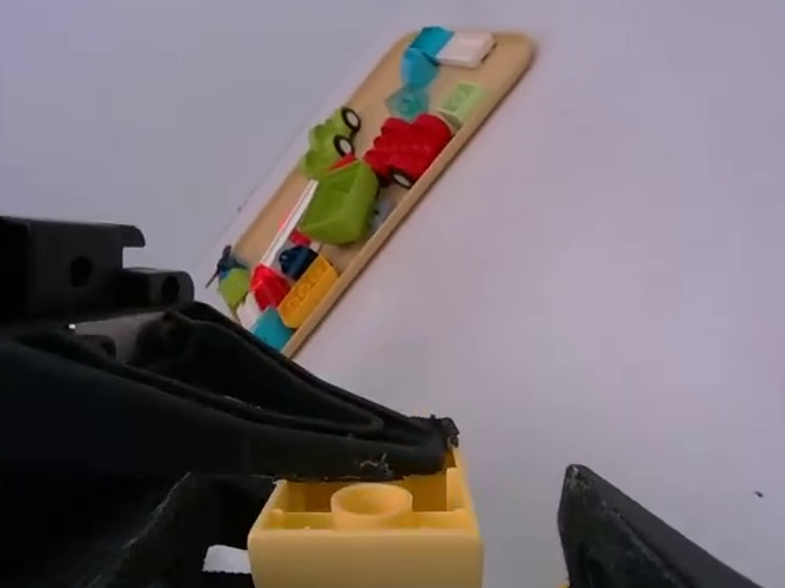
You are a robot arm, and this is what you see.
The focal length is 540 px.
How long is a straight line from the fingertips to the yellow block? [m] 0.02 m
